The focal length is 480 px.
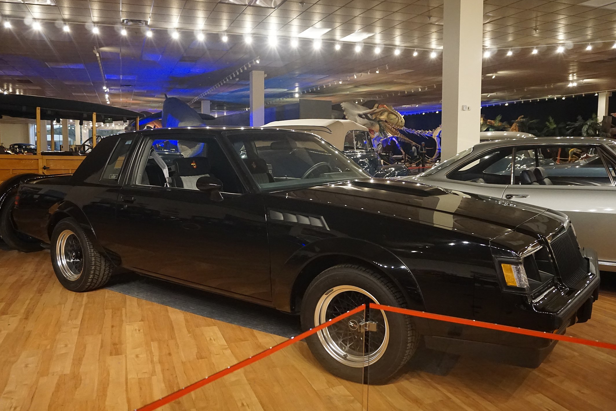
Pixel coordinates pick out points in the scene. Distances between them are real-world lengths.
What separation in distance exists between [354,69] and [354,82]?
11.0 feet

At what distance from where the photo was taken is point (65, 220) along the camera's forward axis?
4167 mm

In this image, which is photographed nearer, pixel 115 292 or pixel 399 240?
pixel 399 240

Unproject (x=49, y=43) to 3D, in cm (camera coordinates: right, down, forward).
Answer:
(-753, -471, 1373)

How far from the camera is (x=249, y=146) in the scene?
3254mm

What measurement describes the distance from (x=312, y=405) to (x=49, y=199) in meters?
3.86

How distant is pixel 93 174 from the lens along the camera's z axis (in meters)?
4.03

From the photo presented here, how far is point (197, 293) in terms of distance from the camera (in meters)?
4.16

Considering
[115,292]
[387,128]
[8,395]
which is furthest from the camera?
[387,128]

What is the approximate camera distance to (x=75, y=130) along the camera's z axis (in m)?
44.3

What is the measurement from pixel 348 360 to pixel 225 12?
1058 centimetres

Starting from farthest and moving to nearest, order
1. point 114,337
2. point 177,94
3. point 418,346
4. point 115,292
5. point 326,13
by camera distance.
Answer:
point 177,94
point 326,13
point 115,292
point 114,337
point 418,346

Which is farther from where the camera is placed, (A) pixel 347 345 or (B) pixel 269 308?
(B) pixel 269 308

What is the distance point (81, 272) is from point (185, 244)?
157 centimetres

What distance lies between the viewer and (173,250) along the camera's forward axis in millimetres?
3263

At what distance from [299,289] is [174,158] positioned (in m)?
1.71

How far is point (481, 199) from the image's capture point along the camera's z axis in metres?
3.05

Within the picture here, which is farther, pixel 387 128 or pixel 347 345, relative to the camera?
pixel 387 128

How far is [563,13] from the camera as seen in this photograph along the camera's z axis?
11.3 meters

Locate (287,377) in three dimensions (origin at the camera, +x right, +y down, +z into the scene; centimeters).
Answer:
(-6, 50, 140)

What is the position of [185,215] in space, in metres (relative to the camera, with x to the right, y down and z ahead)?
(-0.82, 0.07, 3.18)

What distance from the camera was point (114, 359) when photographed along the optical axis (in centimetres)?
290

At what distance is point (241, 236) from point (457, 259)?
1.29 m
